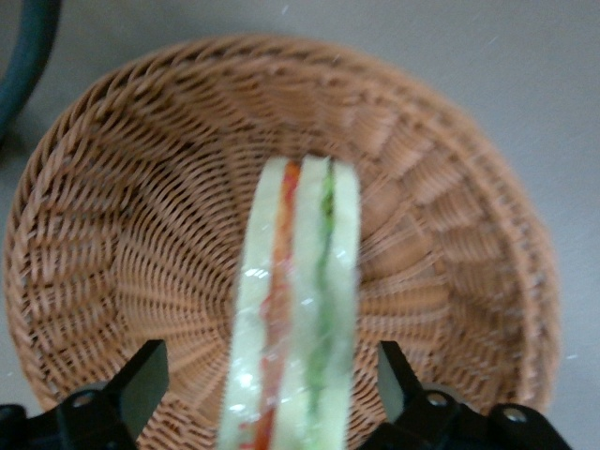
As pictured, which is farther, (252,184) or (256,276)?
(252,184)

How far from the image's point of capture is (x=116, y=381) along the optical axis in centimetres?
11.5

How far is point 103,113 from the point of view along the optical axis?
0.175m

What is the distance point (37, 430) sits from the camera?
9.9 centimetres

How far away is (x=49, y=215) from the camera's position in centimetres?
20.1

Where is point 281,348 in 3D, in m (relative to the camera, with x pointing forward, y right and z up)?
(0.139, -0.008, -0.045)

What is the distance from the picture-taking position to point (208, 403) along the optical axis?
25.3 centimetres

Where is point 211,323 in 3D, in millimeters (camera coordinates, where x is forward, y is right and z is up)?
(236, -59, -61)

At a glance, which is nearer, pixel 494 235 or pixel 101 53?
pixel 494 235

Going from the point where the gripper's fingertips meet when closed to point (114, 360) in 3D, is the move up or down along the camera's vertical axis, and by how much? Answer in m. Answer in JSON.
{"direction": "down", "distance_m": 0.037}

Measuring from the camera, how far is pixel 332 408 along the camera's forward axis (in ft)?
0.442

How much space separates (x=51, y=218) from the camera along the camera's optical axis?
202 mm

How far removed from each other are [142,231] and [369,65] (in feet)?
0.545

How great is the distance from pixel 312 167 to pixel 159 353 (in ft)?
0.346

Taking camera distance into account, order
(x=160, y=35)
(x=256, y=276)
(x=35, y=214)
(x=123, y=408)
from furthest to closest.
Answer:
(x=160, y=35) > (x=35, y=214) > (x=256, y=276) > (x=123, y=408)

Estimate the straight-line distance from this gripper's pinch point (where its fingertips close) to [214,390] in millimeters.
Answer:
115

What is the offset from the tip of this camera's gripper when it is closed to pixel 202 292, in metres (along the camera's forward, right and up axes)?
(0.070, -0.052, 0.012)

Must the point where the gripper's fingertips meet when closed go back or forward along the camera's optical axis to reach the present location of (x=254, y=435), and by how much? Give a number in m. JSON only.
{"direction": "back", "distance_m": 0.034}

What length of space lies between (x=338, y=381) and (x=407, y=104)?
115 mm

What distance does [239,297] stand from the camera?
15.2cm

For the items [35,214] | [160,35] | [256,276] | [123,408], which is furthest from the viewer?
[160,35]

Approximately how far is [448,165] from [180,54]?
0.130m

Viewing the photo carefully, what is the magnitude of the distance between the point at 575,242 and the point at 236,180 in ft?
0.652

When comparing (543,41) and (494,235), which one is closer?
(494,235)

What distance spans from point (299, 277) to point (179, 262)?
0.364 ft

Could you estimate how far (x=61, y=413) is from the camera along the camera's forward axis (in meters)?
0.099

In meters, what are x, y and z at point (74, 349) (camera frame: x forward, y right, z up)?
(0.231, -0.146, -0.076)
